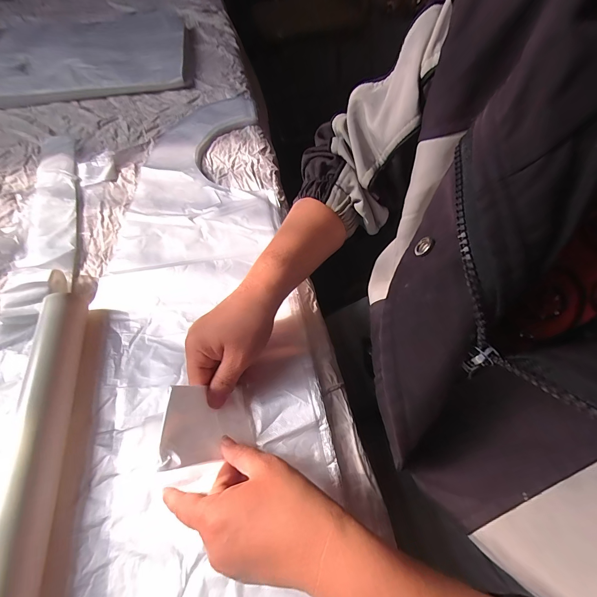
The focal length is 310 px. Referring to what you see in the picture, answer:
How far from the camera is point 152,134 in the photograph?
540 mm

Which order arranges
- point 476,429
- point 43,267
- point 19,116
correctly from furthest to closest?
point 19,116, point 43,267, point 476,429

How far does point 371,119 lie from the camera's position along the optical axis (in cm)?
27.5

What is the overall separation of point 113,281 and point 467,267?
0.366 m

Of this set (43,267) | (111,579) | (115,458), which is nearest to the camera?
(111,579)

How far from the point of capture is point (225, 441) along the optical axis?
25.2 cm

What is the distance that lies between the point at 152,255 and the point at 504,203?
37.5 centimetres

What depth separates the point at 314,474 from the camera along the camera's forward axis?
0.855ft

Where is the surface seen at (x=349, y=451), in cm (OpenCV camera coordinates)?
(4.6, 13.7, 27.8)

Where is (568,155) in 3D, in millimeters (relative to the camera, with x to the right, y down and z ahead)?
(96, -51, 110)

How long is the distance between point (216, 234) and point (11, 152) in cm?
41.3

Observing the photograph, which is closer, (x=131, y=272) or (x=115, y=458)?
(x=115, y=458)

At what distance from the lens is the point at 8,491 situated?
0.763 ft

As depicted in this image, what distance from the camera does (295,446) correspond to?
271mm

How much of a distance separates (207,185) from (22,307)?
0.878ft

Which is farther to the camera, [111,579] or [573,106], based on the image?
[111,579]

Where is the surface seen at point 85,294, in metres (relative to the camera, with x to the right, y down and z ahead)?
(-0.249, -0.005, 0.364)

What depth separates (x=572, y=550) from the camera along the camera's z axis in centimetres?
13.7

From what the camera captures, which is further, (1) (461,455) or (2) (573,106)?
(1) (461,455)

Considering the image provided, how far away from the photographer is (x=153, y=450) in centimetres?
26.9

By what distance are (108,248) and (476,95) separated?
1.372 feet

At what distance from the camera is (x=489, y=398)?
17.2 centimetres

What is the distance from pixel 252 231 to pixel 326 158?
13.9 cm
